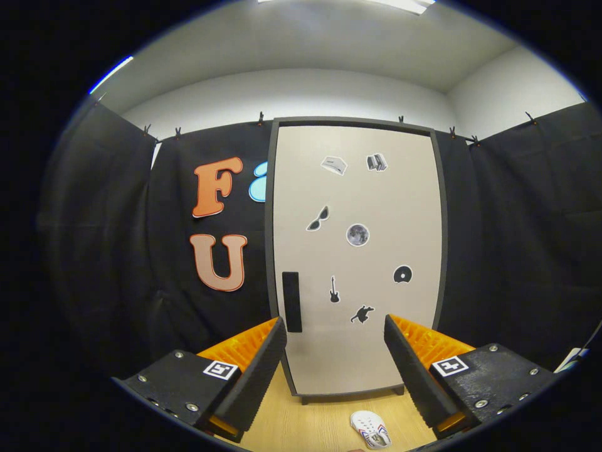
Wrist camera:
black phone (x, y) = not in this picture
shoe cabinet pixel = (357, 257)
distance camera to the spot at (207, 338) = 854mm
